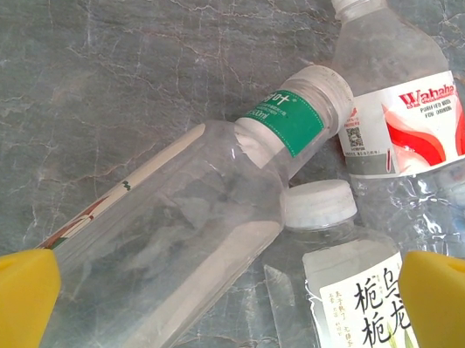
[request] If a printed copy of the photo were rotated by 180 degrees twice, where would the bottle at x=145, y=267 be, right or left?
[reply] left
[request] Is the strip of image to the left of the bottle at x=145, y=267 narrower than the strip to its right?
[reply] yes
